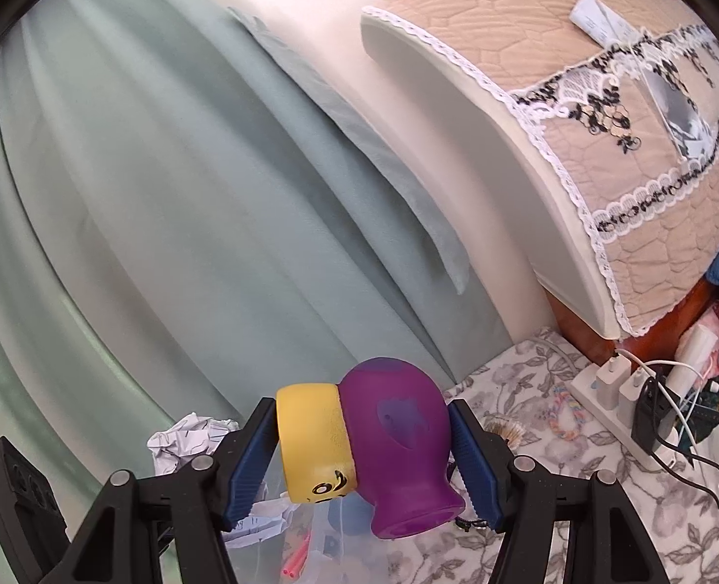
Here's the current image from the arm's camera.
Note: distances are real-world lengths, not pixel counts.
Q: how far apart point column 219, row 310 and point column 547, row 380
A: 51.8cm.
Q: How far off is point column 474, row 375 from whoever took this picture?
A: 51.2cm.
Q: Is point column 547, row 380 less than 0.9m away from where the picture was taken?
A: Yes.
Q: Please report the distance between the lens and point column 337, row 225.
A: 40.5cm.
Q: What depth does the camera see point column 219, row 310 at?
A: 43.1cm.
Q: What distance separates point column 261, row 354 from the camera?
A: 46.0cm.
